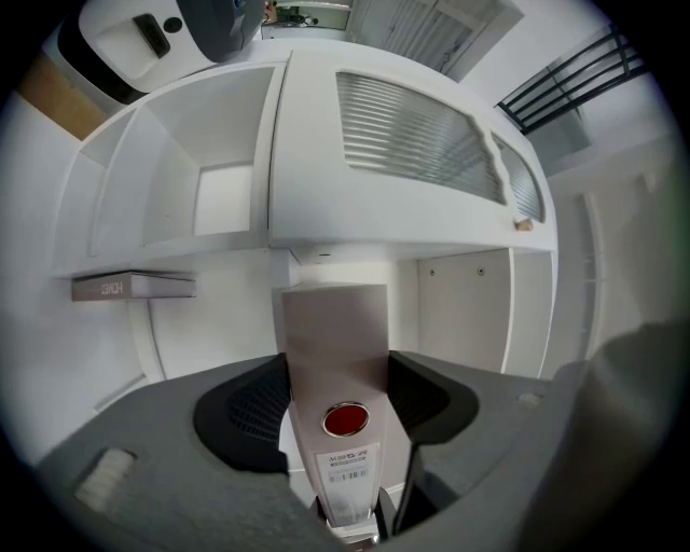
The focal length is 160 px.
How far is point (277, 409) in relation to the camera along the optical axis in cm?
6.9

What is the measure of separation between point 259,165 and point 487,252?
13.72 inches

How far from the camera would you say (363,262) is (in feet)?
1.277

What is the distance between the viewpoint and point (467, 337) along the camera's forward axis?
0.898ft

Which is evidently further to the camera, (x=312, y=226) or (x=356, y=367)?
(x=312, y=226)

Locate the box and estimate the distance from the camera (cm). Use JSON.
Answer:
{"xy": [336, 378], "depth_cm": 7.9}

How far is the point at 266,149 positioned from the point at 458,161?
229 mm

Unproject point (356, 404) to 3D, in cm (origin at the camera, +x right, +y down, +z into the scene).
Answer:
(0.8, 7.5, 7.9)

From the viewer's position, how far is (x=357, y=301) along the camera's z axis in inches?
3.17

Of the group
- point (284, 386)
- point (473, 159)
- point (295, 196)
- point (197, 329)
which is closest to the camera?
point (284, 386)

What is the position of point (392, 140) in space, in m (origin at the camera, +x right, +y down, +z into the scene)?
(0.052, -0.141, 0.139)

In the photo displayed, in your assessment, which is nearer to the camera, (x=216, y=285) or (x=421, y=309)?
(x=216, y=285)

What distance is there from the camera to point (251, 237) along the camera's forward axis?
0.388 ft

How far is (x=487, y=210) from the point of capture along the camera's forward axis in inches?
6.25

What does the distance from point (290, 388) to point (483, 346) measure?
0.342m

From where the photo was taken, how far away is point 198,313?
31.5 cm

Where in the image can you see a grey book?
(133, 288)

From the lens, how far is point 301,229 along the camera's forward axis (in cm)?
11.3

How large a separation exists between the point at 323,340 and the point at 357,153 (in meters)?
0.154
